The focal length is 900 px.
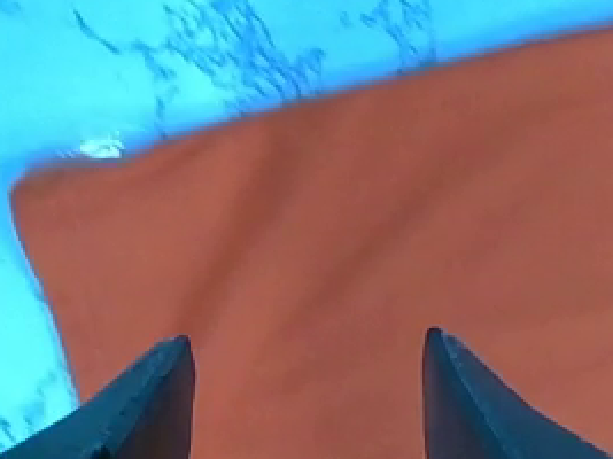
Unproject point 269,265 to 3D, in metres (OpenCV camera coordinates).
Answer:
(-0.012, 0.012, 0.291)

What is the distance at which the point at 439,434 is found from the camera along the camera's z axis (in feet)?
0.434

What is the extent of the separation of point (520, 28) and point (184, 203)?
118 mm

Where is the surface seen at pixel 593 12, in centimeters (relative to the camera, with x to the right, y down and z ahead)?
(9.0, -6.8, 28.1)

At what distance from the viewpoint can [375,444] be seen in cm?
30.7

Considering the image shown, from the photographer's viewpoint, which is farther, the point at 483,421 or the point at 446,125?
the point at 446,125

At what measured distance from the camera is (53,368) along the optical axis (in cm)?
29.7

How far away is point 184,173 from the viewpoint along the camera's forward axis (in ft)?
0.933

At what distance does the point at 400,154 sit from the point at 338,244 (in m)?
0.035

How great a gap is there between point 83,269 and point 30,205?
26 millimetres

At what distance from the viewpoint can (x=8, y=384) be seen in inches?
11.70

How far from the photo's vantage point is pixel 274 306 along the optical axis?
29.4cm

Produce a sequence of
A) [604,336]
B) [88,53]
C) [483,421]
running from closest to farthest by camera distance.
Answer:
1. [483,421]
2. [88,53]
3. [604,336]

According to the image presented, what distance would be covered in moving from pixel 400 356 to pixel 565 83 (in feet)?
0.339

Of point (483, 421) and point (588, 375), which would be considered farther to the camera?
point (588, 375)

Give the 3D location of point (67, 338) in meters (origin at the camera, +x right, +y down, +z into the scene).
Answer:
(-0.078, 0.036, 0.293)

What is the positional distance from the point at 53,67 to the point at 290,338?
0.373 feet

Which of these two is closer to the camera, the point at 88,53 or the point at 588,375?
the point at 88,53

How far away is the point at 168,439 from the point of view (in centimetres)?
12.4

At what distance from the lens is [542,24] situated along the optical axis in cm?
28.1

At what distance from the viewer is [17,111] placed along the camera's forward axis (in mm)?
279

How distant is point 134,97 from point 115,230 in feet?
0.139

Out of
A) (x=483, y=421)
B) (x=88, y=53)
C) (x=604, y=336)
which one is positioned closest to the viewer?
(x=483, y=421)
